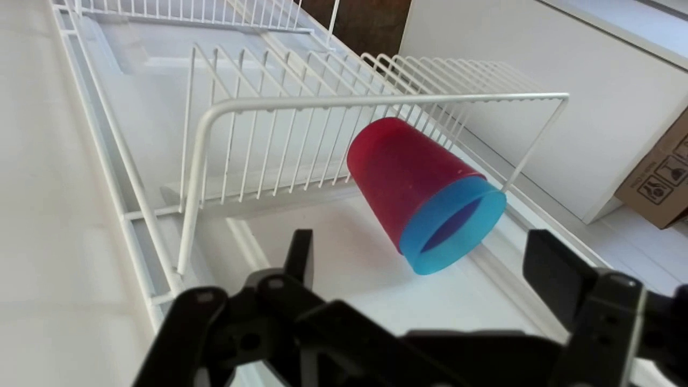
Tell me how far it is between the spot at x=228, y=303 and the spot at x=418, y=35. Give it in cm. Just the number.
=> 116.7
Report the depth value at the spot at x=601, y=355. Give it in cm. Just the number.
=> 7.9
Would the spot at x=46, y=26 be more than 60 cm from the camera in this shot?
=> No
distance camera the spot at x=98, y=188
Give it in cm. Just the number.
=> 25.3
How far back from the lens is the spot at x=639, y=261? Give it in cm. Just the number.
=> 84.2
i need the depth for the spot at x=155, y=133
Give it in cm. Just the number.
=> 31.6
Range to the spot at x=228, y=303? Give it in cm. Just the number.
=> 11.0
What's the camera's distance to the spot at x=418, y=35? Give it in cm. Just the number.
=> 113.9
